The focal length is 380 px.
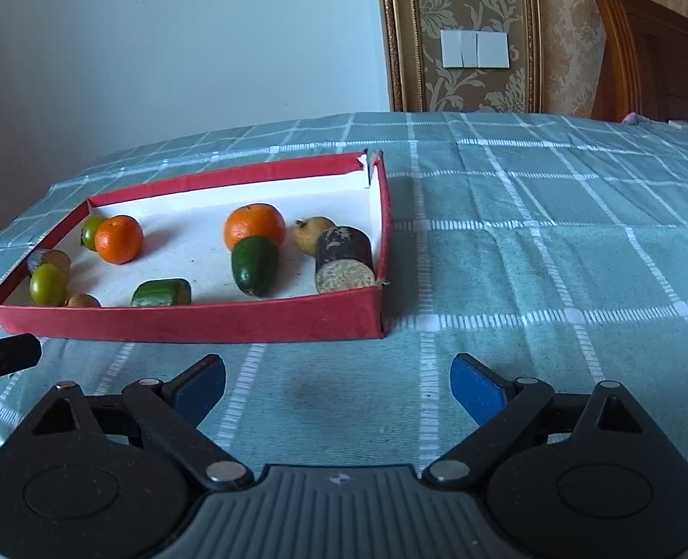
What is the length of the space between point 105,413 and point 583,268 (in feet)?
0.889

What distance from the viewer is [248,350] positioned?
203 mm

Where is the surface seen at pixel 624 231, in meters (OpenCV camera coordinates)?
(0.232, -0.037, 0.250)

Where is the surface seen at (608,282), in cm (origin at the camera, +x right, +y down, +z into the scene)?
(17.6, 0.4, 20.9)

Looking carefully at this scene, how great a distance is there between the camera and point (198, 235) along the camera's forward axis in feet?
1.015

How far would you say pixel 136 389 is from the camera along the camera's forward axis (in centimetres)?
8.3

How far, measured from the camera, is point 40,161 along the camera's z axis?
2.539 feet

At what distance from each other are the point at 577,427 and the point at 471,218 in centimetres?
24.3

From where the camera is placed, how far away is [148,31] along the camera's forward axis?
663 millimetres

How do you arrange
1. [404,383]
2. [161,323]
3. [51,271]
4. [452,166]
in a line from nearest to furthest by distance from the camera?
[404,383] < [161,323] < [51,271] < [452,166]

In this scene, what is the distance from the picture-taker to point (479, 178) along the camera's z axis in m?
0.350

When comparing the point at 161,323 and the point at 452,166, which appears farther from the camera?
the point at 452,166

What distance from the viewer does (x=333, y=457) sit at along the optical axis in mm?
146

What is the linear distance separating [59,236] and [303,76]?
676mm

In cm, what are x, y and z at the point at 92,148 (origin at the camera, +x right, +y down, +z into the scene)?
(-66.0, -33.8, 79.7)

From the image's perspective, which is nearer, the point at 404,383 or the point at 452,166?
the point at 404,383

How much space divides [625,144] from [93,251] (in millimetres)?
695

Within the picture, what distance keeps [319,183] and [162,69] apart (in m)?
0.688

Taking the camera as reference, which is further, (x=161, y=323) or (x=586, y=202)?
(x=586, y=202)

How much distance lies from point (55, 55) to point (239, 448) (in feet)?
3.457

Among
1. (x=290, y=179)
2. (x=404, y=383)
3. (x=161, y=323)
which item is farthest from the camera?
(x=290, y=179)

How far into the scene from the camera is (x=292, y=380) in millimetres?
184

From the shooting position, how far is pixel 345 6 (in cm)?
70.2
